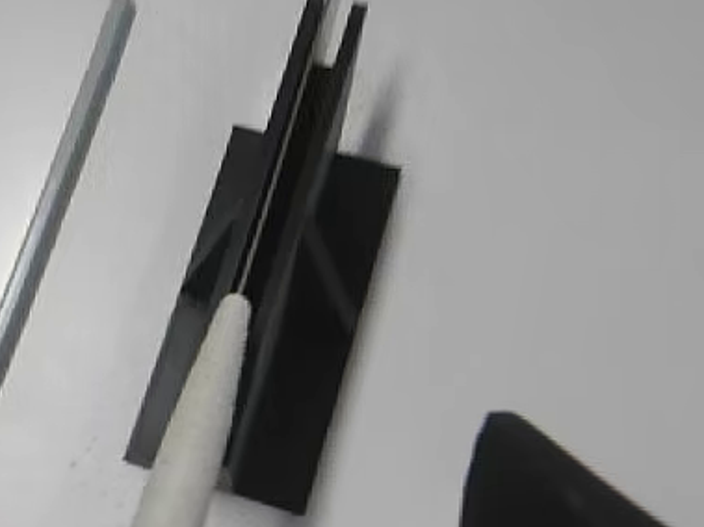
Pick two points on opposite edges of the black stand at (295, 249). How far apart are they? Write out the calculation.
Physical size ≈ 7.6 cm
Opposite edges: (204, 221), (370, 272)
Size in the image = √((370 - 204)² + (272 - 221)²) = 174 px
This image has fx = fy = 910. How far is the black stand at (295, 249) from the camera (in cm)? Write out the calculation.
Depth = focal length × physical size / size in the image = 910 × 7.6 / 174 = 39.7 cm
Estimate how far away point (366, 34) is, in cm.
42.1
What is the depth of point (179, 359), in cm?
38.6
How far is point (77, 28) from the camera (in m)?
0.42
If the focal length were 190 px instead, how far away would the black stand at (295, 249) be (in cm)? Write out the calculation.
Depth = focal length × physical size / size in the image = 190 × 7.6 / 174 = 8.3 cm
